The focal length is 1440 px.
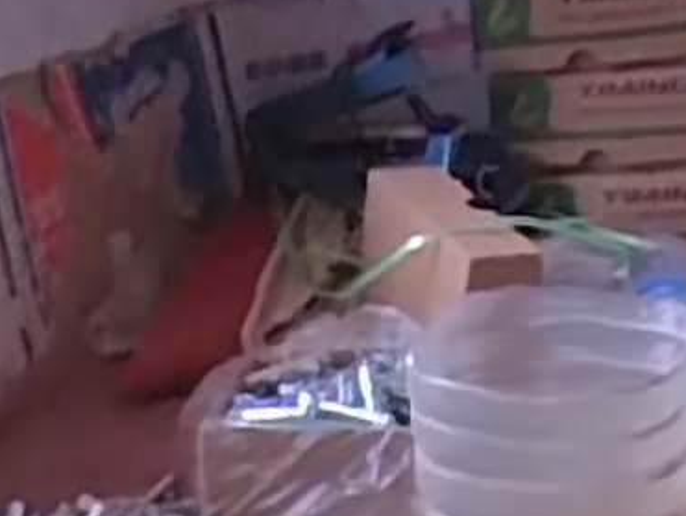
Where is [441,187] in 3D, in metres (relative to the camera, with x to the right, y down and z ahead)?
(0.069, -0.049, 1.008)

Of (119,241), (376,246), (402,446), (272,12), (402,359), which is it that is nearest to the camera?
(402,446)

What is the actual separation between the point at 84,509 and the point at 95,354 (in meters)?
0.346

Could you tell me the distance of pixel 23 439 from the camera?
0.911 metres

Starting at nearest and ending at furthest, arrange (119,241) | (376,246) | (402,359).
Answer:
(402,359)
(376,246)
(119,241)

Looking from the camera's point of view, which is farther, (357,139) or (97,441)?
(357,139)

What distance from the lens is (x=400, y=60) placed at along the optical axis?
43.78 inches

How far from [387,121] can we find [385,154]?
3.7 cm

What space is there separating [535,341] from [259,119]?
41.1cm

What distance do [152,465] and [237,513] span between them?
5.45 inches

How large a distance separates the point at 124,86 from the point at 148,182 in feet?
0.283

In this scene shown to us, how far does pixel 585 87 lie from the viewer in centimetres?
113.7

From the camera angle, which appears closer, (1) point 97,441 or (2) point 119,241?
(1) point 97,441

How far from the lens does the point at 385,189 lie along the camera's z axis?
1.006 metres

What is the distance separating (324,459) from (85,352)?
390mm

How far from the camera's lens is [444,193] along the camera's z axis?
1.010 metres

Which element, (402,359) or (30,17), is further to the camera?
(30,17)

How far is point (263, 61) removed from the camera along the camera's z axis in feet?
4.417

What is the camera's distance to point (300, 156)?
1.202 metres

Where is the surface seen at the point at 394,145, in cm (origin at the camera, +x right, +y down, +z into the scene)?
(4.3, -9.4, 118.9)

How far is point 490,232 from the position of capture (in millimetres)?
906

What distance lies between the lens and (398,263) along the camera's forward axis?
3.073 feet

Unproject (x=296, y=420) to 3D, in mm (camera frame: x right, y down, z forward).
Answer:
(-26, 92, 813)
